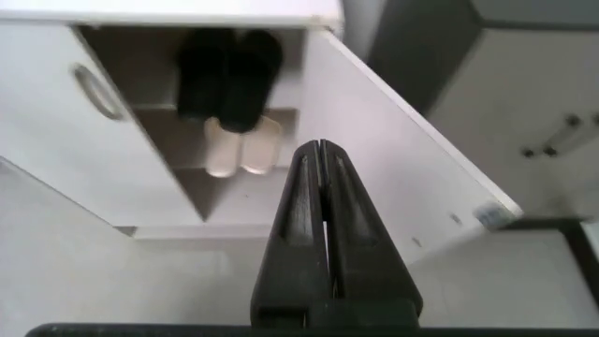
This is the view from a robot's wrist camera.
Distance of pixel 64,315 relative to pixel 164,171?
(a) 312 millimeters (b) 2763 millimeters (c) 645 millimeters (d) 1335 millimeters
c
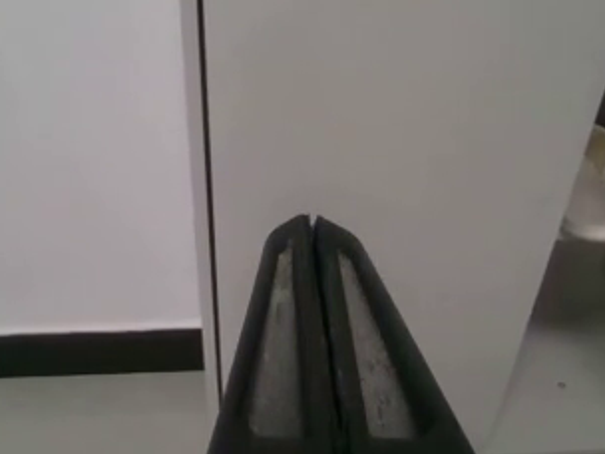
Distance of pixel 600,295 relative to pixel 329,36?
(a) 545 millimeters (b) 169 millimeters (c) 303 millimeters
a
